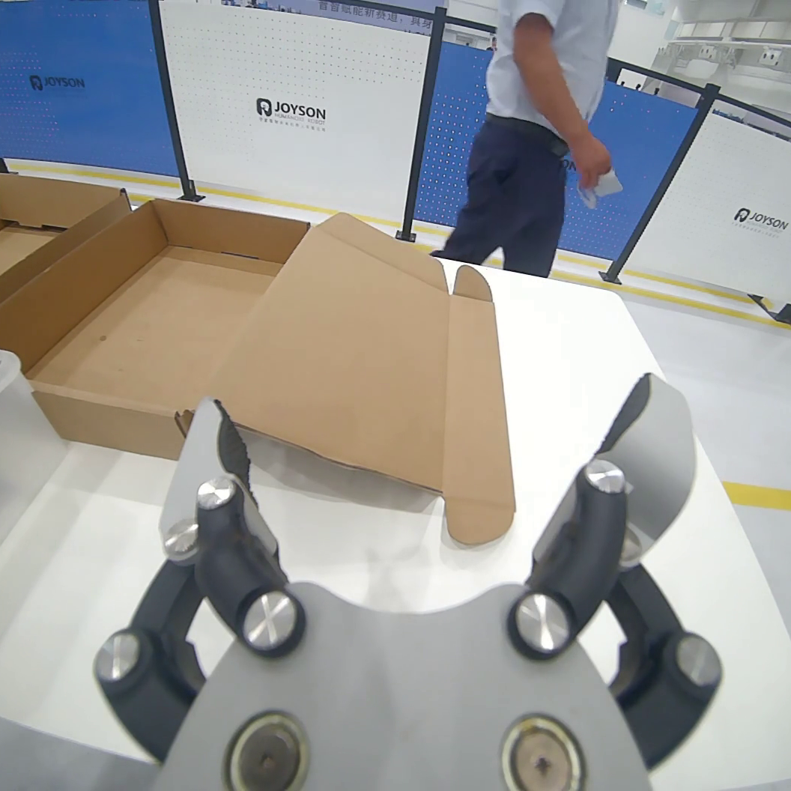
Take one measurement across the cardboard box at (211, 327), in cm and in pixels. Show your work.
Physical size ≈ 48.3 cm
Edge pixels: (32, 280), (503, 405)
Size in pixels = sqrt((503 - 32)^2 + (405 - 280)^2) = 487 px
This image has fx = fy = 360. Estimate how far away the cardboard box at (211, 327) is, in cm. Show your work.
Depth = focal length * physical size / size in pixels = 360 * 48.3 / 487 = 35.7 cm
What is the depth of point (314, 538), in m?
0.264
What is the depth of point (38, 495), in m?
0.249
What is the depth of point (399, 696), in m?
0.050
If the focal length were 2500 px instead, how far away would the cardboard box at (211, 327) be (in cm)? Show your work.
Depth = focal length * physical size / size in pixels = 2500 * 48.3 / 487 = 247.9 cm
